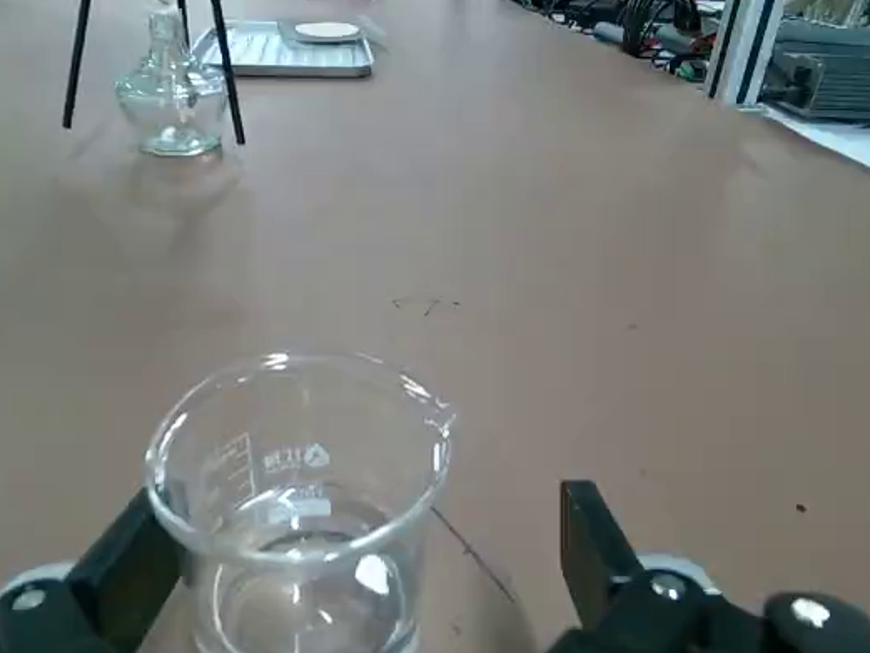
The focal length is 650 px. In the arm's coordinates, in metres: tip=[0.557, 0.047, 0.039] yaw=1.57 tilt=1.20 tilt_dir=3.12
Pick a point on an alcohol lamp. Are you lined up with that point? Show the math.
Alcohol lamp: at (174, 104)
Spot straight below the gripper: (375, 484)
Offset right in the image ≈ -0.155 m
Offset up in the image ≈ 0.327 m
Image right, in the arm's axes = (cos(yaw), sin(yaw)) = (cos(1.57), sin(1.57)) = (0.001, 1.000)
Image up, in the arm's axes = (-sin(yaw), cos(yaw)) = (-1.000, 0.001)
Move = offset right × image right + offset up × image up = -0.155 × (0.001, 1.000) + 0.327 × (-1.000, 0.001) = (-0.327, -0.155) m
New position = tip + move = (0.557, 0.047) + (-0.327, -0.155) = (0.230, -0.108) m
Length of the move = √((-0.327)² + (-0.155)²) = 0.362 m
Lined up (within 0.02 m)? 0.362 ≥ 0.02, so no
